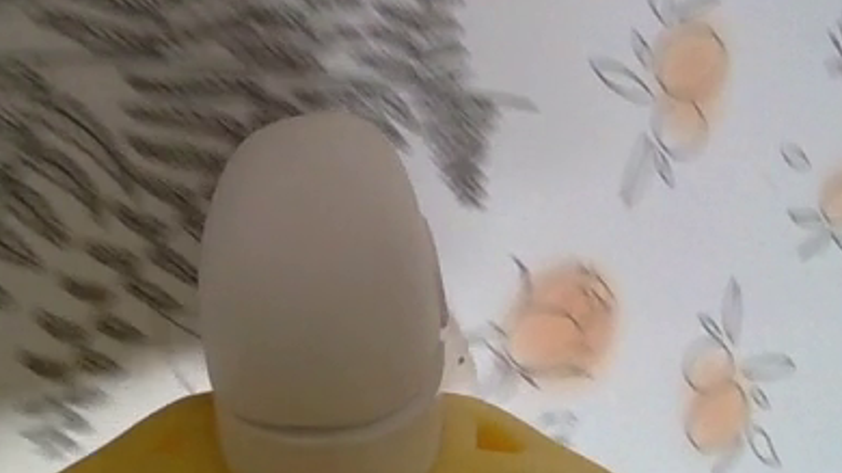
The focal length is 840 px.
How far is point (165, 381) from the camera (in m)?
0.11
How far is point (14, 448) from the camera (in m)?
0.10
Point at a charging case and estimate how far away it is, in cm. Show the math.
Location: (322, 296)
Endpoints: (213, 386), (440, 359)
Apparent size = √((440 - 213)² + (386 - 359)²) = 229 px
Actual size ≈ 2.0 cm
Distance = focal length × actual size / apparent size = 840 × 2.0 / 229 = 7.3 cm
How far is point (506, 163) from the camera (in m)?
0.12
